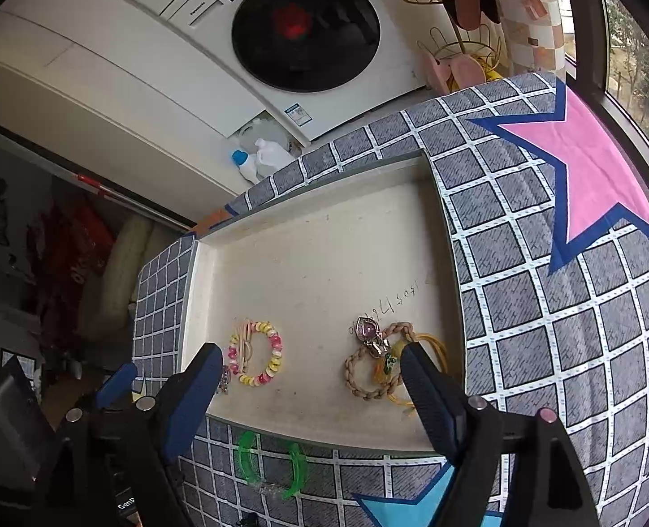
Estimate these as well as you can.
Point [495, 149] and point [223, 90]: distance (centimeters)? 104.1 cm
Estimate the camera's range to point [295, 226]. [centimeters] 28.1 cm
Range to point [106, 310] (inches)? 32.9 in
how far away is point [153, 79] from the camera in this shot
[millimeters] 723 mm
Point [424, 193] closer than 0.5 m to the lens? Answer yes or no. yes
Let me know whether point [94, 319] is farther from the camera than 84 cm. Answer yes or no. yes
